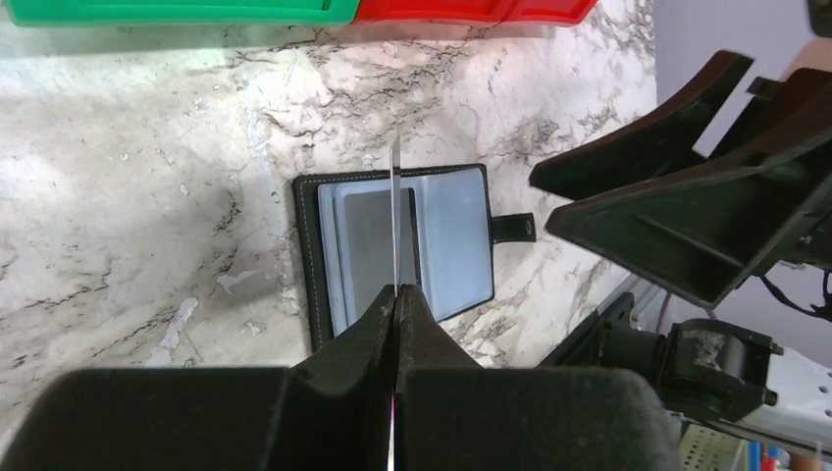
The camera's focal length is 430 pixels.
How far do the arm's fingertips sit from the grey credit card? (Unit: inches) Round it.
4 inches

